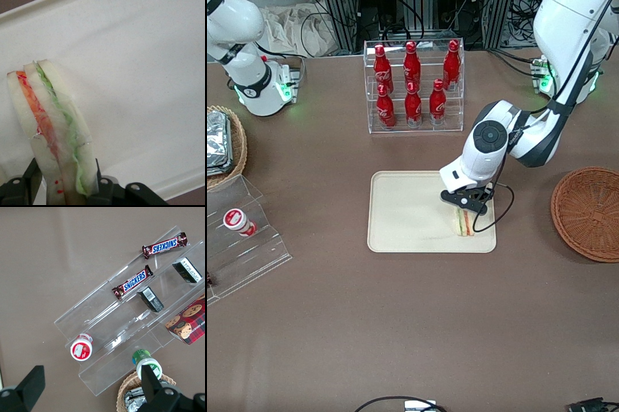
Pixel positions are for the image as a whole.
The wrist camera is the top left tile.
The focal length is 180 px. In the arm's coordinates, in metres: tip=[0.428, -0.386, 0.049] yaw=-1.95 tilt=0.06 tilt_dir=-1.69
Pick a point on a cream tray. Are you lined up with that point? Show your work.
Cream tray: at (136, 68)
Where the gripper would land: (66, 166)
Offset right in the picture ≈ 0.082 m
Offset up in the picture ≈ 0.094 m
Picture right, in the arm's axes = (cos(yaw), sin(yaw)) = (cos(-1.95), sin(-1.95)) = (-0.370, -0.929)
Picture up, in the arm's axes = (-sin(yaw), cos(yaw)) = (0.929, -0.370)
Move = offset right × picture right + offset up × picture up = 0.082 × (-0.370, -0.929) + 0.094 × (0.929, -0.370) = (0.057, -0.111) m
Target = tip + move = (0.428, -0.386) + (0.057, -0.111) = (0.485, -0.497) m
Distance to move = √(0.057² + (-0.111)²) = 0.125 m
Lined up (within 0.02 m)? 0.125 ≥ 0.02, so no
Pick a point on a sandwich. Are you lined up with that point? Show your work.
Sandwich: at (51, 135)
Where the gripper would land: (66, 166)
Offset right in the picture ≈ -0.009 m
Offset up in the picture ≈ 0.041 m
Picture right, in the arm's axes = (cos(yaw), sin(yaw)) = (cos(-1.95), sin(-1.95)) = (-0.370, -0.929)
Picture up, in the arm's axes = (-sin(yaw), cos(yaw)) = (0.929, -0.370)
Move = offset right × picture right + offset up × picture up = -0.009 × (-0.370, -0.929) + 0.041 × (0.929, -0.370) = (0.041, -0.007) m
Target = tip + move = (0.428, -0.386) + (0.041, -0.007) = (0.469, -0.393) m
Distance to move = √(0.041² + (-0.007)²) = 0.042 m
Lined up (within 0.02 m)? 0.042 ≥ 0.02, so no
